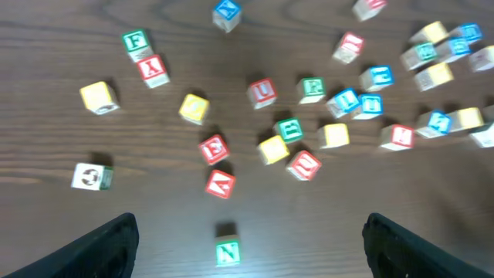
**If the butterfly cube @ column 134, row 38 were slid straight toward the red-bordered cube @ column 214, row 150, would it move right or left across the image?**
right

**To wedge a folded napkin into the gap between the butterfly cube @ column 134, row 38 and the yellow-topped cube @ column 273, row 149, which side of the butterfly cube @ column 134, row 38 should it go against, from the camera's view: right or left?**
right

